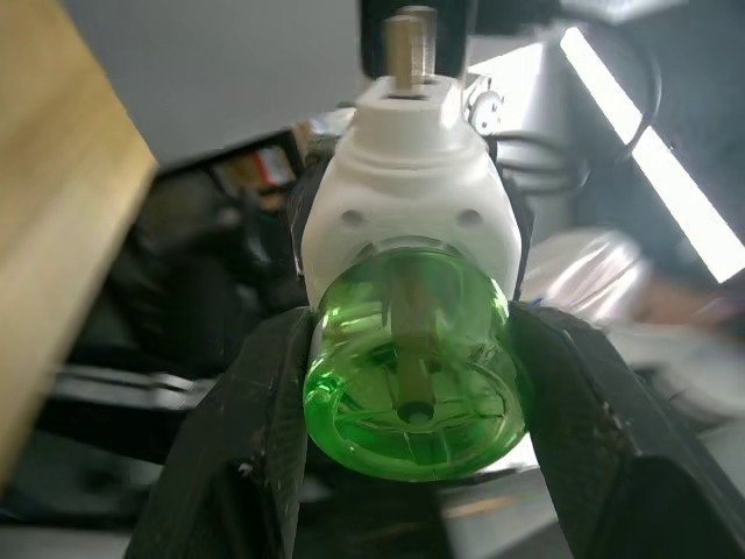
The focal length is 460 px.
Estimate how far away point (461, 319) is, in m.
0.078
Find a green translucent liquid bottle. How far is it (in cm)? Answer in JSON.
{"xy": [417, 395], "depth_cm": 7.8}
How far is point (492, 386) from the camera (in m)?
0.076
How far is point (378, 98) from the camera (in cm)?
9.5
